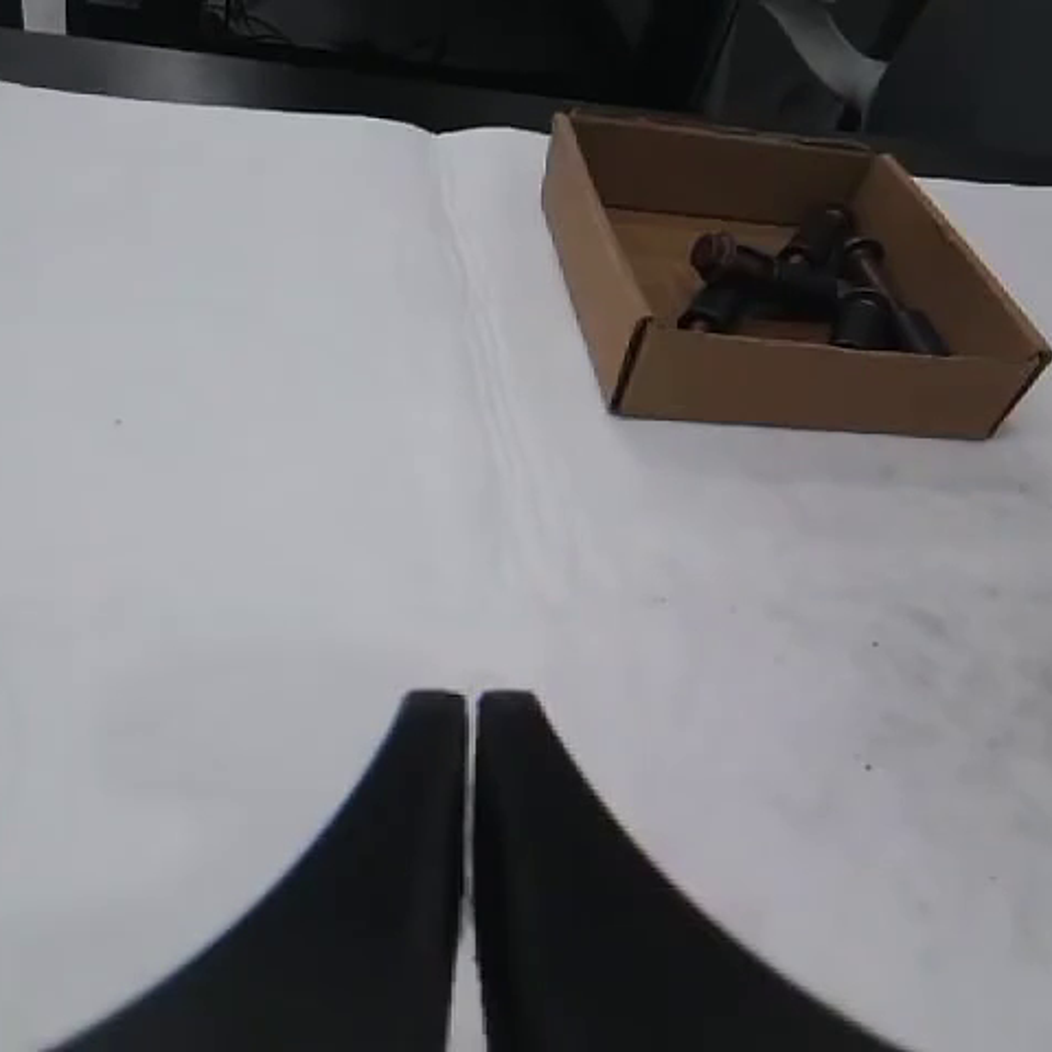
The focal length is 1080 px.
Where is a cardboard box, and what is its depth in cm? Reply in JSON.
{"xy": [630, 191], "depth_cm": 47.3}
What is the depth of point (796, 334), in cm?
42.8
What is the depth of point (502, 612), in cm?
29.5
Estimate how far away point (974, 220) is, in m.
0.542
